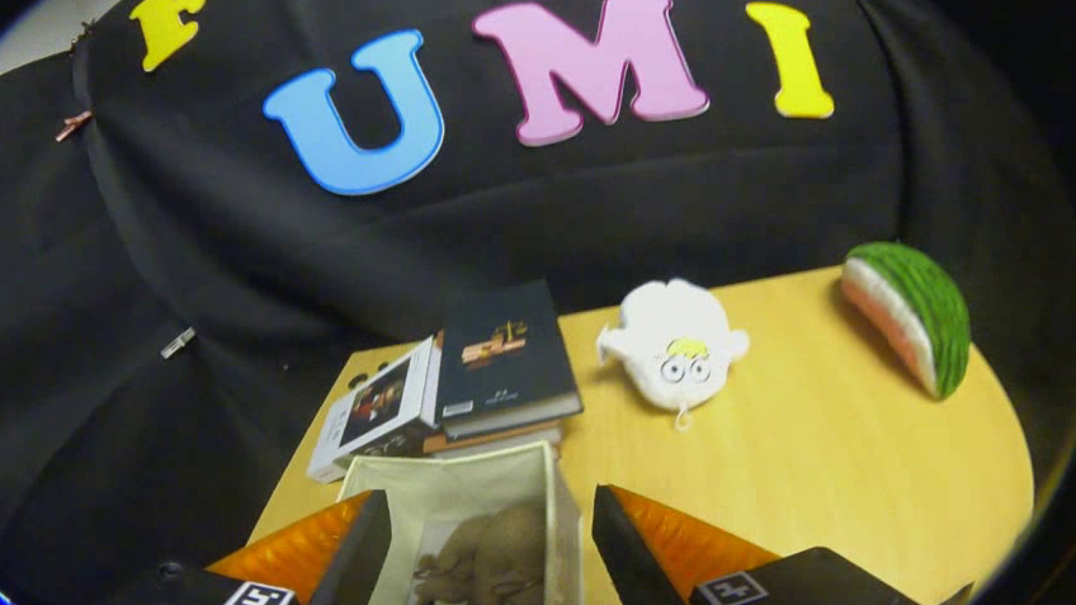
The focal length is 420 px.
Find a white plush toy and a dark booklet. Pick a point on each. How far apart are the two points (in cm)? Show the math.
White plush toy: pixel (676, 345), depth ≈ 46.4 cm
Dark booklet: pixel (508, 387), depth ≈ 47.0 cm
Offset in the image plane ≈ 20.9 cm
Depth offset = 47.0 − 46.4 = 0.6 cm
Straight-line distance = √(offset in the image plane² + depth offset²) = √(20.9² + 0.6²) = 20.9 cm
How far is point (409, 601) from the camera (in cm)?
34.5
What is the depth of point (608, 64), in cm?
53.7
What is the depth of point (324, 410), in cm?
76.1
